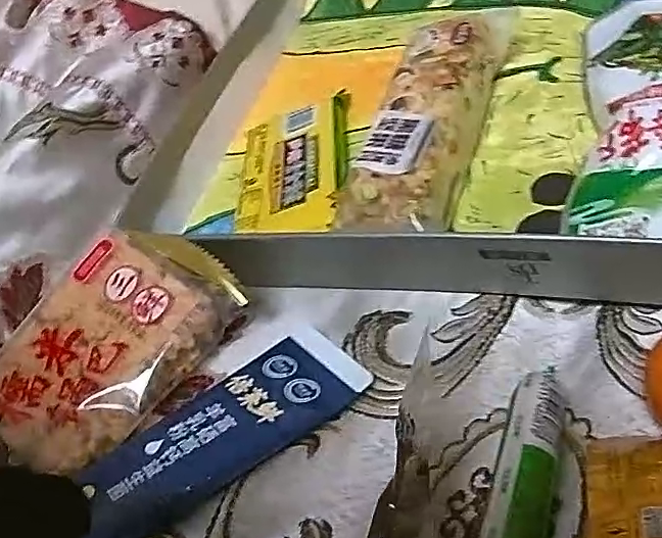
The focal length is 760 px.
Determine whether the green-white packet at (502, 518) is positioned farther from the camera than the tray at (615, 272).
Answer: No
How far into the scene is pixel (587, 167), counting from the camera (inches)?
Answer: 11.1 inches
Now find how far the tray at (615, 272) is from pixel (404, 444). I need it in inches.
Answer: 3.5 inches
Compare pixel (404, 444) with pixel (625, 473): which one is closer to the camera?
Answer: Pixel (625, 473)
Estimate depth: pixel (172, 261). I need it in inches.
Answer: 11.7 inches
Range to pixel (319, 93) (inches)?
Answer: 15.7 inches
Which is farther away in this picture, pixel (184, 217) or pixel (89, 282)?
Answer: Pixel (184, 217)
